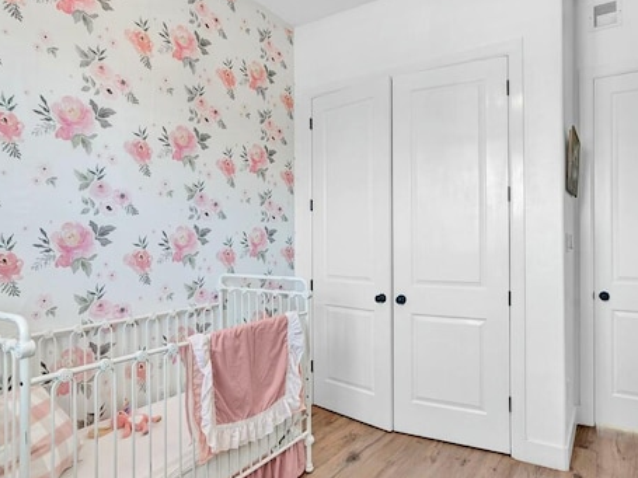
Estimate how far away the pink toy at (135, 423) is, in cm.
182.6
